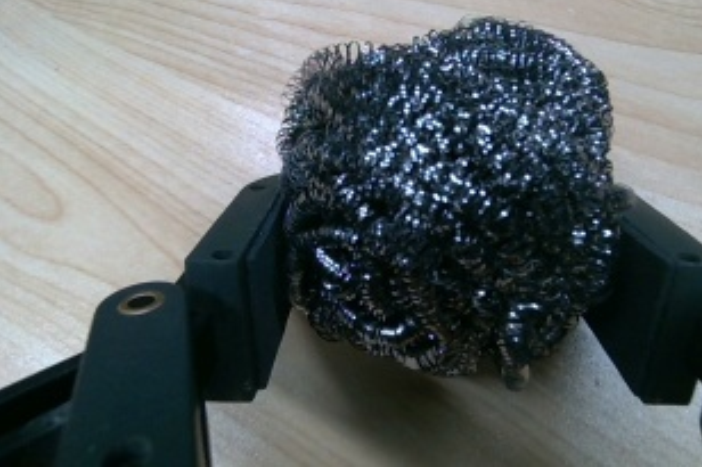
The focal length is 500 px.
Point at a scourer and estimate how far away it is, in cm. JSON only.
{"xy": [456, 201], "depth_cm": 6.2}
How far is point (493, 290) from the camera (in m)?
0.07
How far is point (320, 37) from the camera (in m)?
0.14
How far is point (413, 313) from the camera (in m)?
0.07
